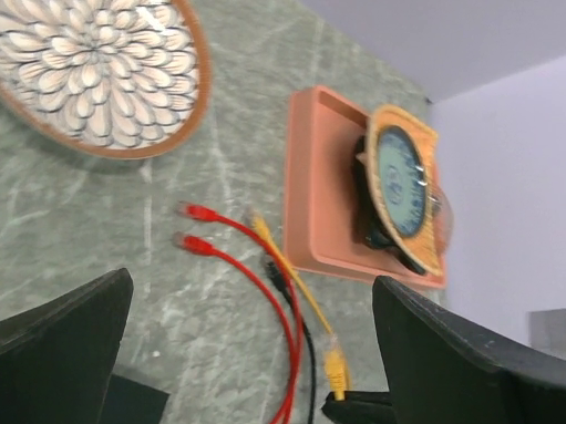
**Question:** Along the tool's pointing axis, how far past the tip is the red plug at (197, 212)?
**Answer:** 19.6 cm from the fingertips.

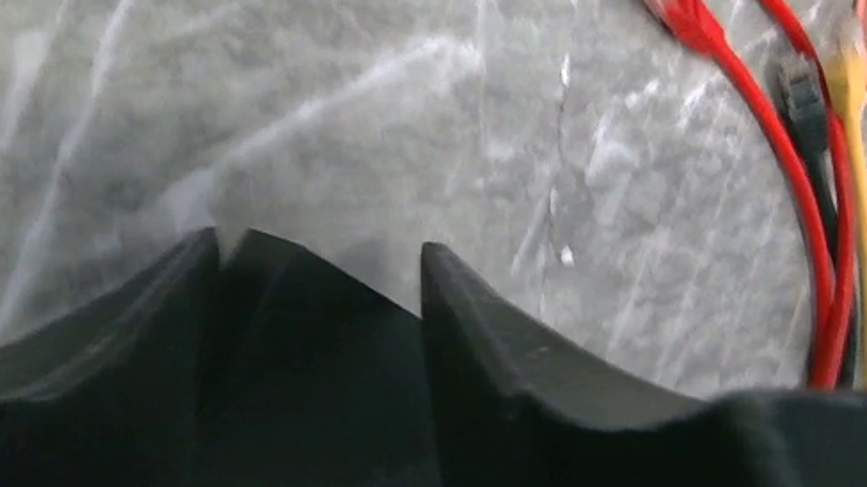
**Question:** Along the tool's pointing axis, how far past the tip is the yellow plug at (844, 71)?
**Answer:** 12.2 cm from the fingertips.

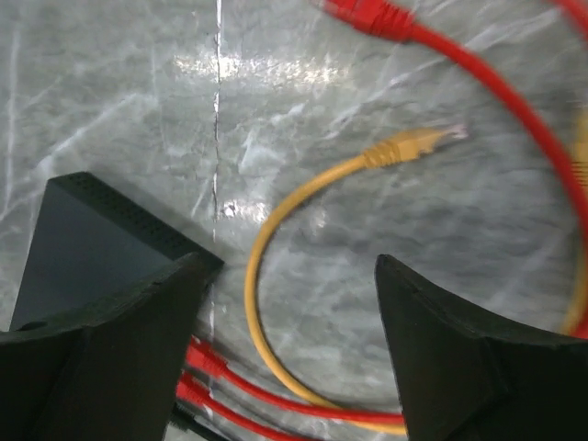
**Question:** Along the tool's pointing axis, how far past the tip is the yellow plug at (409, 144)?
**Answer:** 3.9 cm from the fingertips.

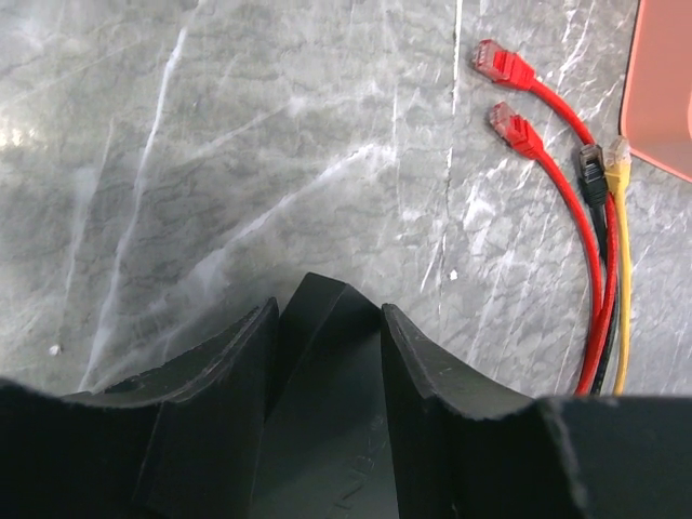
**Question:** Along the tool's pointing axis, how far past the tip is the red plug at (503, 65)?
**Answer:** 12.0 cm from the fingertips.

